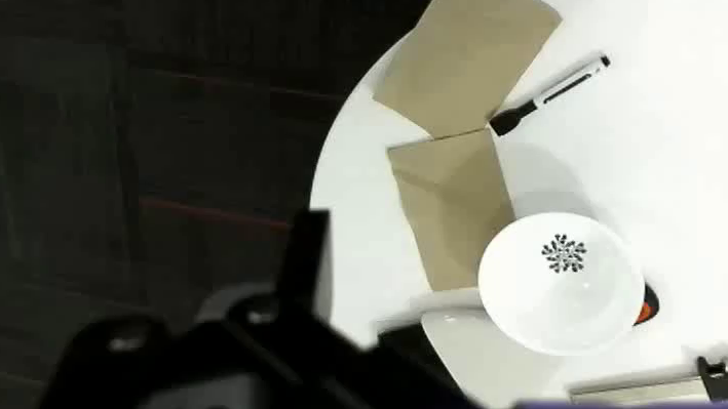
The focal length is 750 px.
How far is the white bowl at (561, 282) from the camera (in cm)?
66.0
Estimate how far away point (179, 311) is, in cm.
174.2
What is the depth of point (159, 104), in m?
1.56
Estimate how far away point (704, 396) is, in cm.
75.4
